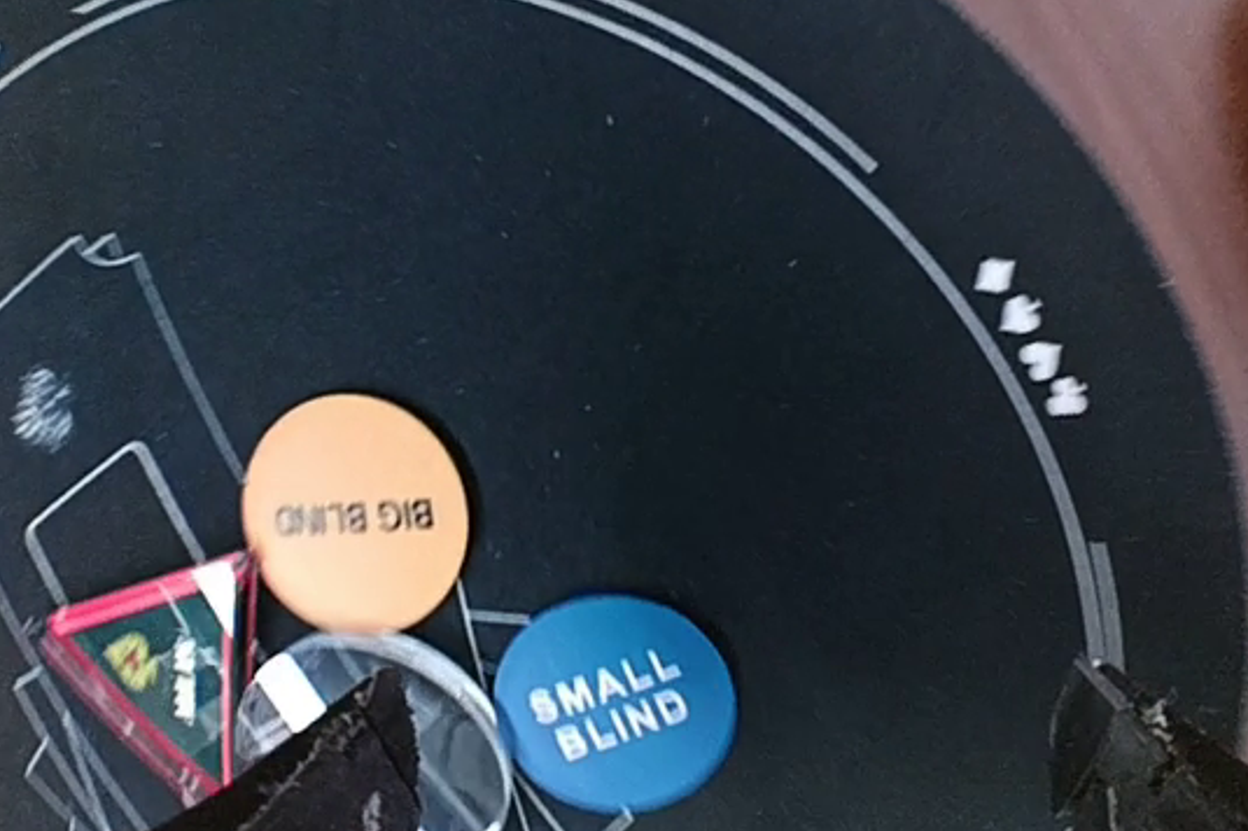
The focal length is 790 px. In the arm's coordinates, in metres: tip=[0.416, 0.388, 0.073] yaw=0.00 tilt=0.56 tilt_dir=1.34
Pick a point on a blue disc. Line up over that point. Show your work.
Blue disc: at (617, 706)
Going straight down, the gripper lands at: (700, 617)
Offset right in the image ≈ -0.018 m
Offset up in the image ≈ -0.018 m
Image right, in the arm's axes = (cos(yaw), sin(yaw)) = (cos(0.00), sin(0.00)) = (1.000, 0.000)
Image up, in the arm's axes = (-sin(yaw), cos(yaw)) = (0.000, 1.000)
Move = offset right × image right + offset up × image up = -0.018 × (1.000, 0.000) + (-0.018) × (0.000, 1.000) = (-0.018, -0.018) m
Goal = tip + move = (0.416, 0.388) + (-0.018, -0.018) = (0.398, 0.370) m
Length of the move = √((-0.018)² + (-0.018)²) = 0.025 m
Lined up before the move (within 0.02 m)? 0.025 ≥ 0.02, so no
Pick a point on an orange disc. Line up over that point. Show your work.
Orange disc: at (353, 491)
Going straight down, the gripper lands at: (700, 617)
Offset right in the image ≈ -0.069 m
Offset up in the image ≈ 0.025 m
Image right, in the arm's axes = (cos(yaw), sin(yaw)) = (cos(0.00), sin(0.00)) = (1.000, 0.000)
Image up, in the arm's axes = (-sin(yaw), cos(yaw)) = (0.000, 1.000)
Move = offset right × image right + offset up × image up = -0.069 × (1.000, 0.000) + 0.025 × (0.000, 1.000) = (-0.069, 0.025) m
Goal = tip + move = (0.416, 0.388) + (-0.069, 0.025) = (0.347, 0.413) m
Length of the move = √((-0.069)² + 0.025²) = 0.073 m
Lined up before the move (within 0.02 m)? 0.073 ≥ 0.02, so no
